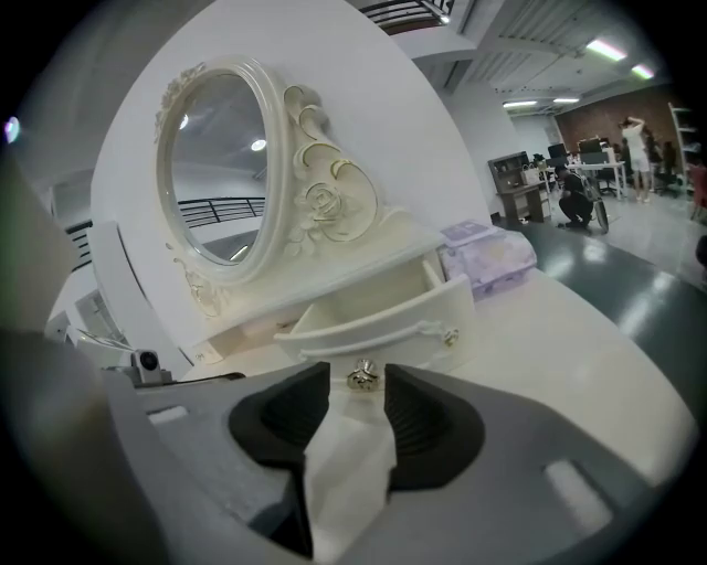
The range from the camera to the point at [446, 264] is 17.4 cm.
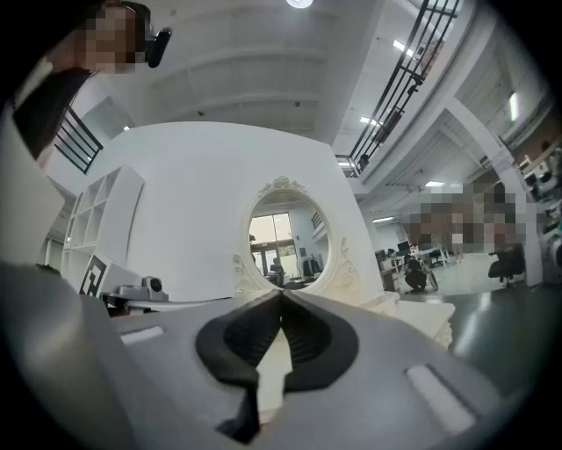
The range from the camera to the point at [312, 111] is 373.2 cm.
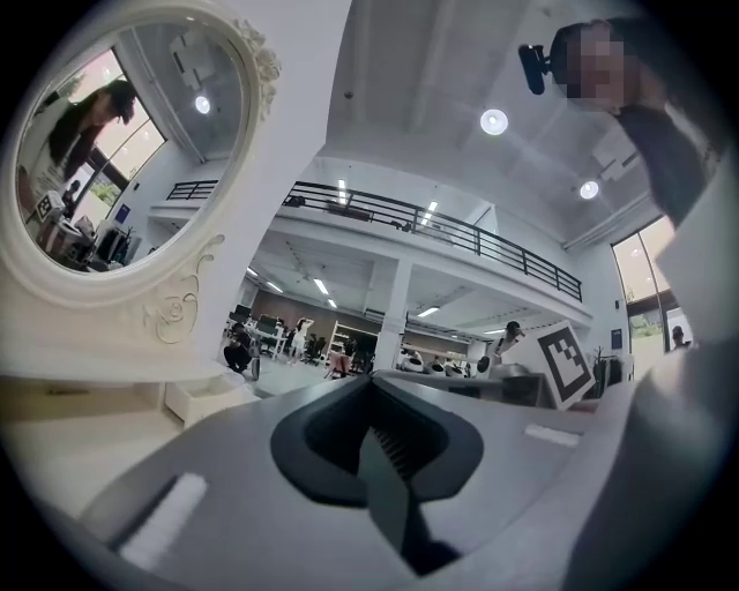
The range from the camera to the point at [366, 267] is 334.5 cm.
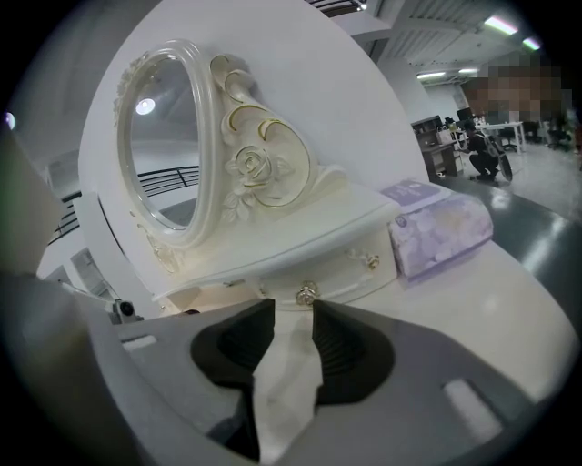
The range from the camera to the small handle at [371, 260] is 11.3 cm.
